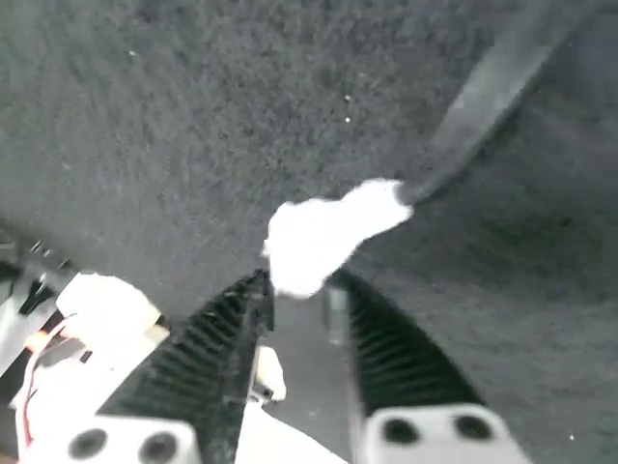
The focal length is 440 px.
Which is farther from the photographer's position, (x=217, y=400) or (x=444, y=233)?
(x=444, y=233)

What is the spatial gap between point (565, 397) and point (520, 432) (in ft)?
0.122

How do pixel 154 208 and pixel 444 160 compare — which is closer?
pixel 444 160

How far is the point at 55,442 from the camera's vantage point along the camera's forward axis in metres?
0.073

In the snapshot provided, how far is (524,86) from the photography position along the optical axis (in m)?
0.083

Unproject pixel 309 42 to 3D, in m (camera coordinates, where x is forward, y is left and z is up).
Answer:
(0.091, -0.001, 0.038)

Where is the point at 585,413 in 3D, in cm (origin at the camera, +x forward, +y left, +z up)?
(15.2, -9.8, -6.5)

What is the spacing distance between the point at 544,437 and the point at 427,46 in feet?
0.540

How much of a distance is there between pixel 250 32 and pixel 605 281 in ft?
0.340

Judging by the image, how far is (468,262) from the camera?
0.120m

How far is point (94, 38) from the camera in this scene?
0.109m

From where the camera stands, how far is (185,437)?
0.246ft

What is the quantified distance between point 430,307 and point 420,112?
70 mm

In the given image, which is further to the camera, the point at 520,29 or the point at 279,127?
the point at 279,127

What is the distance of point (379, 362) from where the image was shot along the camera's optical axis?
0.093m

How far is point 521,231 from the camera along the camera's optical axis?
0.107 m

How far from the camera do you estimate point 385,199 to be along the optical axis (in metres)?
0.114

